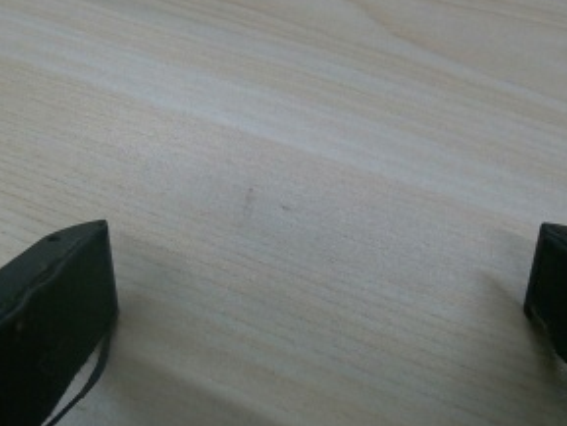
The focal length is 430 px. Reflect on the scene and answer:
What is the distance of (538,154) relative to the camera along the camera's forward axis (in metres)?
0.120

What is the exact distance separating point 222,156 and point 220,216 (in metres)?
0.019

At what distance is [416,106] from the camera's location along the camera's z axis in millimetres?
127

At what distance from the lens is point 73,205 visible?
0.111m

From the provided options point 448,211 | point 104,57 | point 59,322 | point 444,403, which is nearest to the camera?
point 59,322

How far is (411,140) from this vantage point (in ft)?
0.398

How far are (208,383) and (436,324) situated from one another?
0.053m

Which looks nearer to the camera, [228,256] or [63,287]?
[63,287]

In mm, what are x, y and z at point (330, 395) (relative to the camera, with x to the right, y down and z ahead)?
(10, 39, 92)

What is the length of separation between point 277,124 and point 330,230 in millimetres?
36

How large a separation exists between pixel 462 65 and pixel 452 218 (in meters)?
0.055

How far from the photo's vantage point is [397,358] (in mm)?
95

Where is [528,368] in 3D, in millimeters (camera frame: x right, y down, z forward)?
(55, 35, 95)

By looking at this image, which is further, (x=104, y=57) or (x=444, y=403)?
(x=104, y=57)

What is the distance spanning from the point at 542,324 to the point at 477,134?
5.6 cm

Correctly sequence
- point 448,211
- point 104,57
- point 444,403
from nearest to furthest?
point 444,403 → point 448,211 → point 104,57

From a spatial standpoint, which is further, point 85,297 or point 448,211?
point 448,211

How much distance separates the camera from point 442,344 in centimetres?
9.7

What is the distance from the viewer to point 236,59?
134mm

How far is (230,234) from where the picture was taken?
10.8 cm

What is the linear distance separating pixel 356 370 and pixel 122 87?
0.340 feet

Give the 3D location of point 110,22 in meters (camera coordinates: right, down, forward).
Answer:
(-0.058, -0.064, 0.141)

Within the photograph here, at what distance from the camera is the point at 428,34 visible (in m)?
0.140
